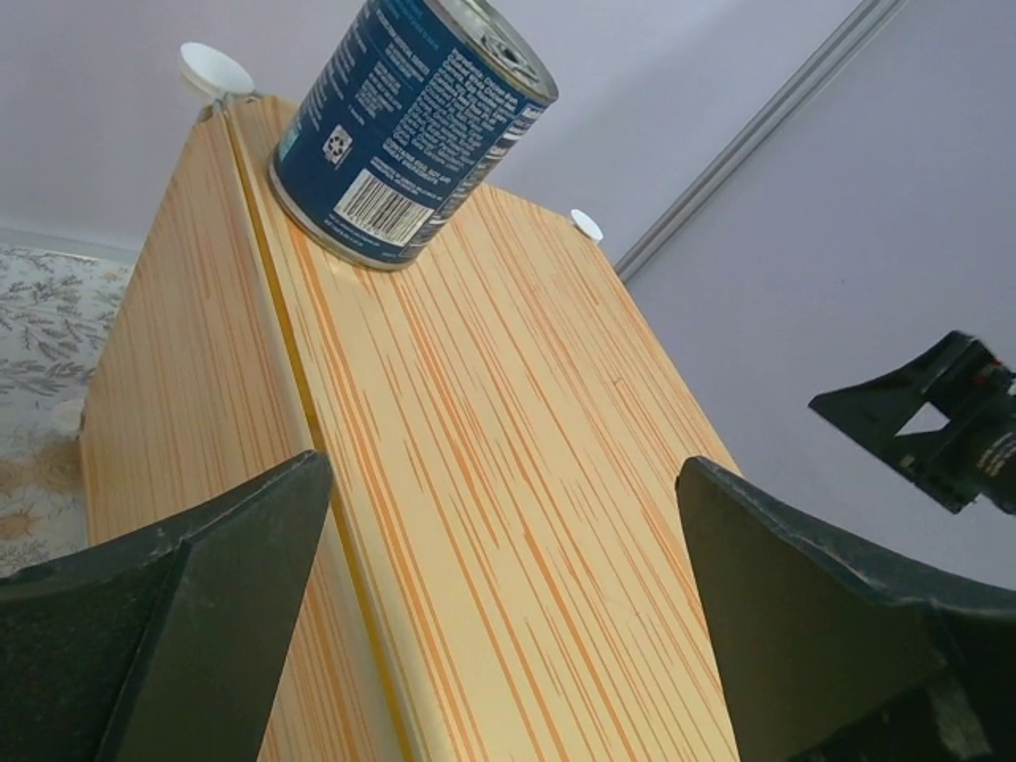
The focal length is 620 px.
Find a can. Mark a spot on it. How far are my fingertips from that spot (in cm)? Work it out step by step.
Where the fingertips would meet: at (492, 465), depth ≈ 14.9 cm
Can: at (432, 86), depth ≈ 23.9 cm
Ahead = object depth - fingertip depth = 23.9 - 14.9 = 9.0 cm
Right of the fingertips ≈ -2.6 cm
Down from the fingertips ≈ -13.7 cm
Total distance = √(ahead² + right² + down²) = √(9.0² + (-2.6)² + (-13.7)²) = 16.6 cm
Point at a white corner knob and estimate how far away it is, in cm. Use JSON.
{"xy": [210, 70], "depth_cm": 30.4}
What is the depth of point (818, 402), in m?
0.487
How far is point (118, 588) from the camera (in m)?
0.076
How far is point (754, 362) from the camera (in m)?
0.900
